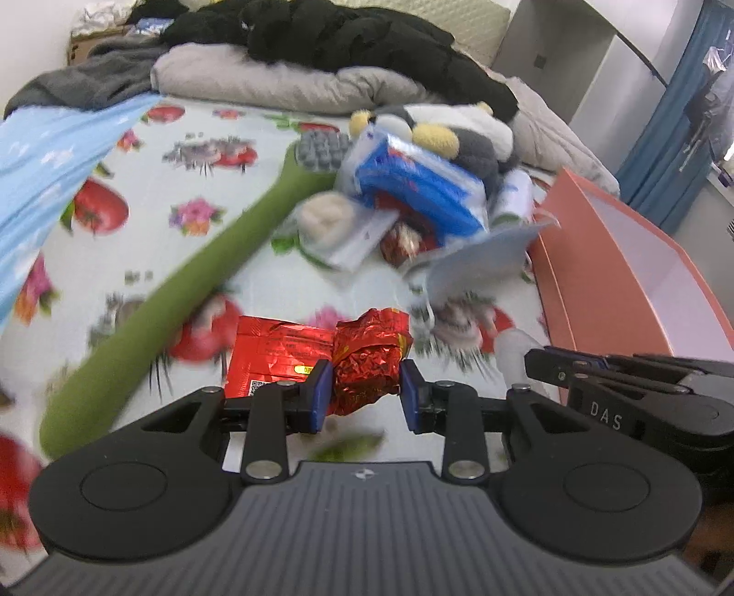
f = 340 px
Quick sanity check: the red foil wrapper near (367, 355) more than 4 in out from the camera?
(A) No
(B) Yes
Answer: B
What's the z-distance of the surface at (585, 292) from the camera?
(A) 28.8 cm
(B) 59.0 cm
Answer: A
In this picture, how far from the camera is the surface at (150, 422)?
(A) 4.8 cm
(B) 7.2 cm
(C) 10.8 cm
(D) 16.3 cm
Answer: B
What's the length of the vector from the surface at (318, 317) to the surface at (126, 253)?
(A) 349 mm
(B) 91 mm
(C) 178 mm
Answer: C
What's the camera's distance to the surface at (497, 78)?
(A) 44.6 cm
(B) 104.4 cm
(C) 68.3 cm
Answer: B
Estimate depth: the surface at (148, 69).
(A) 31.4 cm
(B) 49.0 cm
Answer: B
